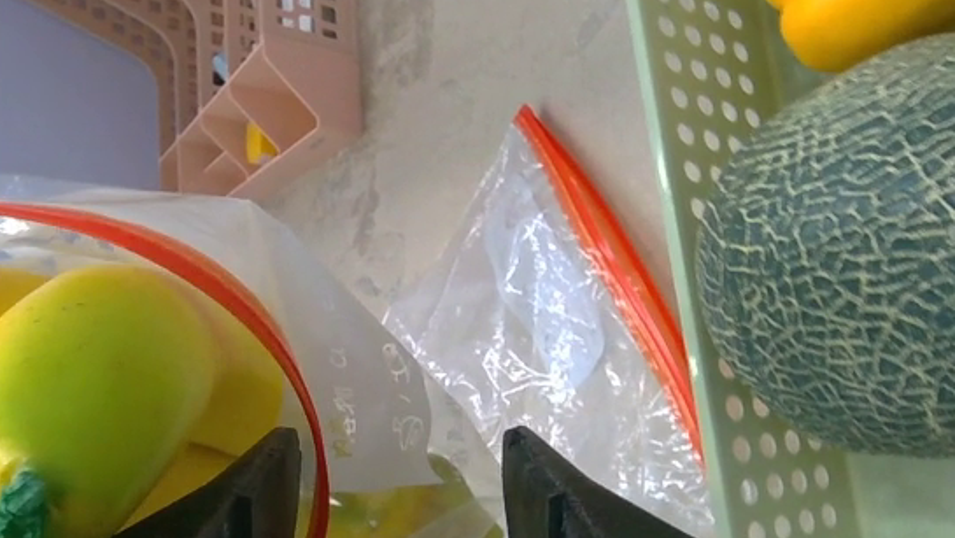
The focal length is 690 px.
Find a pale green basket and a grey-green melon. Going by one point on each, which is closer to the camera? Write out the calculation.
Pale green basket: at (808, 509), depth ≈ 25.6 cm
Grey-green melon: at (827, 226), depth ≈ 16.6 cm
Depths: 16.6 < 25.6
Answer: grey-green melon
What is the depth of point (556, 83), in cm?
40.3
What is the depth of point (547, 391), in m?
0.413
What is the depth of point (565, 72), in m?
0.398
